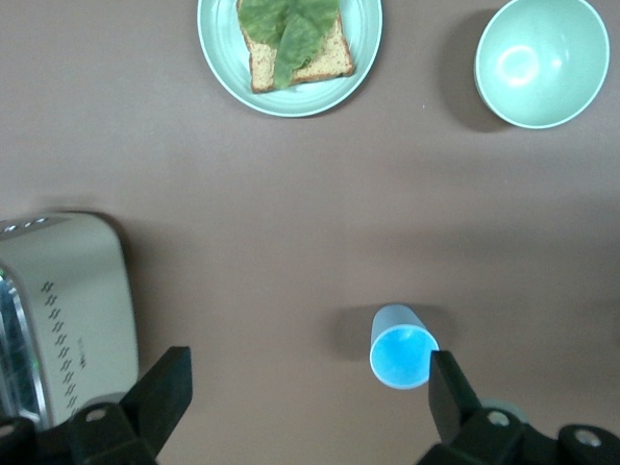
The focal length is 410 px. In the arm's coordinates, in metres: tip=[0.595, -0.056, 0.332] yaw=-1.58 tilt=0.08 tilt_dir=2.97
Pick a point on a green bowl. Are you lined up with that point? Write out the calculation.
Green bowl: at (543, 50)
Spot straight below the gripper: (331, 224)
Error right in the image ≈ 0.238 m
Error up in the image ≈ 0.196 m
Image right, in the arm's axes = (cos(yaw), sin(yaw)) = (cos(-1.58), sin(-1.58)) = (-0.009, -1.000)
Image up, in the arm's axes = (-sin(yaw), cos(yaw)) = (1.000, -0.009)
Move = error right × image right + error up × image up = 0.238 × (-0.009, -1.000) + 0.196 × (1.000, -0.009) = (0.194, -0.240) m
Goal = tip + move = (0.595, -0.056) + (0.194, -0.240) = (0.789, -0.296) m
Length of the move = √(0.194² + (-0.240)²) = 0.309 m
Lined up (within 0.02 m)? 0.309 ≥ 0.02, so no
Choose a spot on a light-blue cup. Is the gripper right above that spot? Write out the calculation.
Light-blue cup: at (401, 342)
Spot straight below the gripper: (331, 224)
Error right in the image ≈ 0.085 m
Error up in the image ≈ -0.152 m
Image right, in the arm's axes = (cos(yaw), sin(yaw)) = (cos(-1.58), sin(-1.58)) = (-0.009, -1.000)
Image up, in the arm's axes = (-sin(yaw), cos(yaw)) = (1.000, -0.009)
Move = error right × image right + error up × image up = 0.085 × (-0.009, -1.000) + (-0.152) × (1.000, -0.009) = (-0.153, -0.084) m
Goal = tip + move = (0.595, -0.056) + (-0.153, -0.084) = (0.442, -0.140) m
Length of the move = √((-0.153)² + (-0.084)²) = 0.175 m
Lined up (within 0.02 m)? 0.175 ≥ 0.02, so no
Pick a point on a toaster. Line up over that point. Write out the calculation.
Toaster: at (68, 335)
Spot straight below the gripper: (331, 224)
Error right in the image ≈ -0.255 m
Error up in the image ≈ -0.081 m
Image right, in the arm's axes = (cos(yaw), sin(yaw)) = (cos(-1.58), sin(-1.58)) = (-0.009, -1.000)
Image up, in the arm's axes = (-sin(yaw), cos(yaw)) = (1.000, -0.009)
Move = error right × image right + error up × image up = -0.255 × (-0.009, -1.000) + (-0.081) × (1.000, -0.009) = (-0.079, 0.256) m
Goal = tip + move = (0.595, -0.056) + (-0.079, 0.256) = (0.516, 0.200) m
Length of the move = √((-0.079)² + 0.256²) = 0.268 m
Already lined up (within 0.02 m)? 0.268 ≥ 0.02, so no
